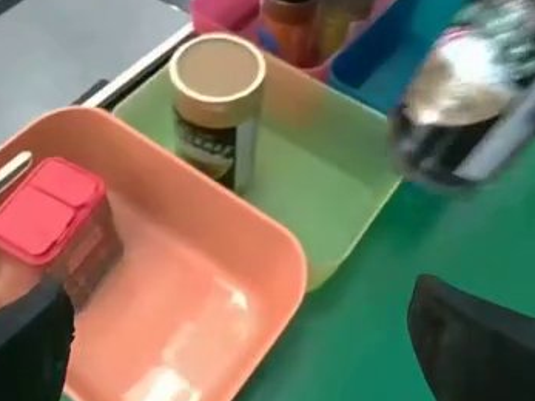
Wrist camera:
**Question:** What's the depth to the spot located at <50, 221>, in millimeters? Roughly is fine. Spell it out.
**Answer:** two hundred eighty-one millimetres

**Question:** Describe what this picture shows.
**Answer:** Seen between dark gripper fingers, an orange bin holds a red-lidded container and a green bin holds a gold-lidded jar, with another blurry jar at the upper right and pink and blue bins behind.

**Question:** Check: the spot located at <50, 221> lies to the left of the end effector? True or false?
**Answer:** true

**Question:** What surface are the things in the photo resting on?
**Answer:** They are on a bright green surface.

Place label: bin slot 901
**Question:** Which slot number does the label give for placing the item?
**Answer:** Slot 901

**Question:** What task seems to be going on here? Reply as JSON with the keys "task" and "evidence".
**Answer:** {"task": "sorting containers into colored bins", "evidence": "a jar and a red-lidded container sit in separate bins, and dark gripper fingers are at the edges of the view"}

